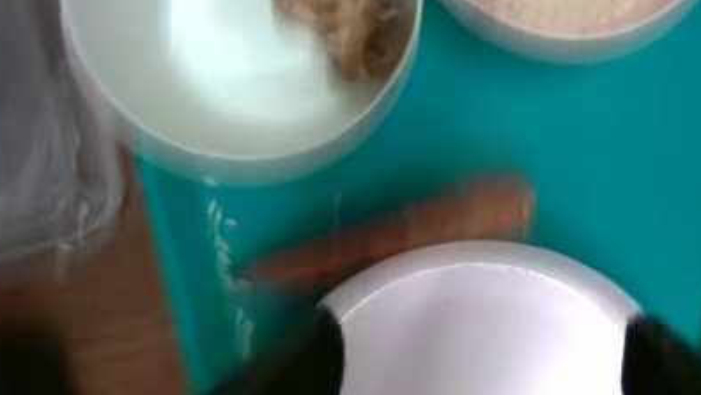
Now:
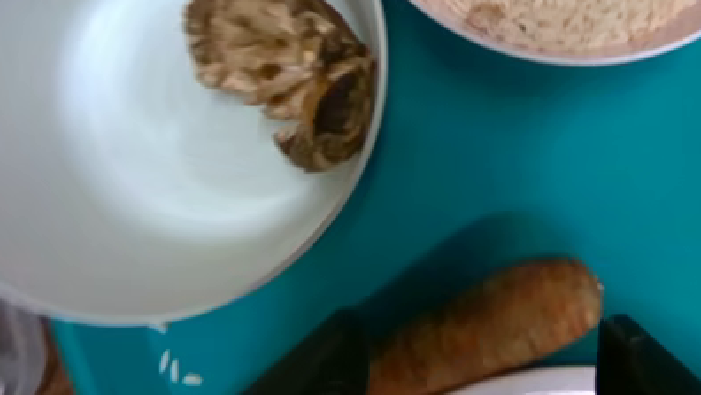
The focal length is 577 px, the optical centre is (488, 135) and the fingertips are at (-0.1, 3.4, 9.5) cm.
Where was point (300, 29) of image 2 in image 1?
out of view
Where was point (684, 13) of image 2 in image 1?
[621, 16]
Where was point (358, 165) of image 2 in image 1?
[391, 79]
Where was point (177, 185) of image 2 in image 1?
[246, 78]
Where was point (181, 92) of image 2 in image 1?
[254, 13]
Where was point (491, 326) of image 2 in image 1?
[458, 209]
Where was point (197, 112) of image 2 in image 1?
[265, 29]
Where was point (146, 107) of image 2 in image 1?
[225, 20]
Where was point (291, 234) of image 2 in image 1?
[333, 121]
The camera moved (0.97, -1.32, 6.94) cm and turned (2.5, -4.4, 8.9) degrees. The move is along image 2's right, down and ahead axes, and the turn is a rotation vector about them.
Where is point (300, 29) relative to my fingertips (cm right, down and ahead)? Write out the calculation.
Same point in image 1: out of view, so can't triangulate
Depth by eye ≈ 14.9 cm
Right of the camera = (x - centre x) * depth / focal length = (300 - 488) * 14.9 / 577 = -4.9 cm
Down from the camera = (y - centre y) * depth / focal length = (29 - 135) * 14.9 / 577 = -2.7 cm
Offset = (right, down, depth) - fingertips = (-4.9, -2.7, 14.9) - (-0.1, 3.4, 9.5) = (-4.8, -6.1, 5.4) cm
Is that point where the fingertips would close? no
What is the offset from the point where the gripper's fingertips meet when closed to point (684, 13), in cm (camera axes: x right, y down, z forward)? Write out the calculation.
Same point in image 1: (621, 16)
Lens distortion: small
Corrected for the turn = (621, 16) rotated by (-2.5, 4.4, -8.9) degrees = (649, 17)
Disparity in x = 649 - 684 = -35 px
Pixels from centre = 649 - 488 = 161 px
Depth = (focal length * move right - pixels from centre * move ahead) / disparity = (577 * 0.97 - 161 * 6.94) / (-35) = (559.69 - 1117.34) / (-35) = -557.65 / (-35) = 15.9 cm
Right of the camera = (x - centre x) * depth / focal length = (684 - 488) * 15.9 / 577 = 5.4 cm
Down from the camera = (y - centre y) * depth / focal length = (13 - 135) * 15.9 / 577 = -3.4 cm
Offset = (right, down, depth) - fingertips = (5.4, -3.4, 15.9) - (-0.1, 3.4, 9.5) = (5.5, -6.8, 6.4) cm
Is that point where the fingertips would close? no
